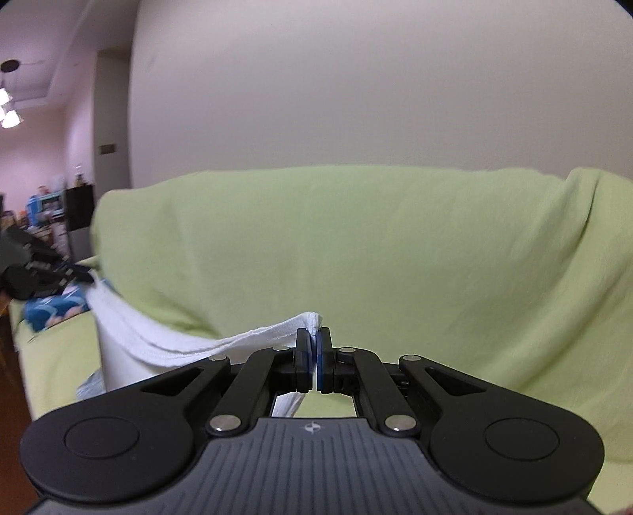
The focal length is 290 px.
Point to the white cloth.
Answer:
(158, 340)

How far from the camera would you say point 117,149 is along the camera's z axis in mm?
2087

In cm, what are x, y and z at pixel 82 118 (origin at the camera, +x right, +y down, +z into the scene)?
(-219.4, -142.3, 188.8)

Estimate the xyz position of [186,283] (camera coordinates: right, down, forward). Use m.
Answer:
(-0.347, 0.042, 0.760)

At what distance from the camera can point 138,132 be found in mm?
1219

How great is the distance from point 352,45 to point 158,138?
3.148ft

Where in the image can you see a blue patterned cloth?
(52,312)

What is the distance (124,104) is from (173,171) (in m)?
1.796

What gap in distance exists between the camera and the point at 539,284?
0.978ft

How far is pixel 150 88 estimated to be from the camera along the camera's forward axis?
1.092 metres

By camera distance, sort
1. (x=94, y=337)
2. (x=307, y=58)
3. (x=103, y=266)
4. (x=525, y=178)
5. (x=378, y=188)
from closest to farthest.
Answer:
(x=525, y=178) → (x=378, y=188) → (x=307, y=58) → (x=94, y=337) → (x=103, y=266)

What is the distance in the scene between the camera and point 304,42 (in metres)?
0.643

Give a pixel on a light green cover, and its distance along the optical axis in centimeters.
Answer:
(356, 246), 44.1 centimeters

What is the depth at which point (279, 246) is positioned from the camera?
525 millimetres

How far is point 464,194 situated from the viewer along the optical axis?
0.358m

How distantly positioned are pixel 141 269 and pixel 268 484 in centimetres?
104.0

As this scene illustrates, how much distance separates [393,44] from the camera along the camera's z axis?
52.5 cm

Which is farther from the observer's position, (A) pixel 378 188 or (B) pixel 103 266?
(B) pixel 103 266

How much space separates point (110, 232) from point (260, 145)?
78.3 cm

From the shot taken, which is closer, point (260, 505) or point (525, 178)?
point (260, 505)
